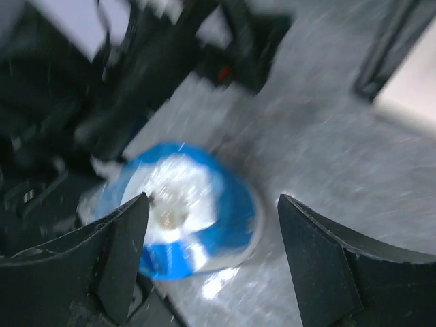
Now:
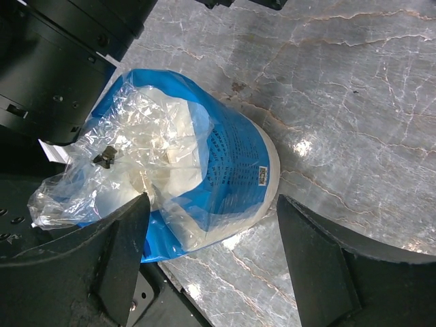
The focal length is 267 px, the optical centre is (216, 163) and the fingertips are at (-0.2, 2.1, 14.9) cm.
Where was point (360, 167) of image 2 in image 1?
[310, 202]
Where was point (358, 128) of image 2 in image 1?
[309, 174]
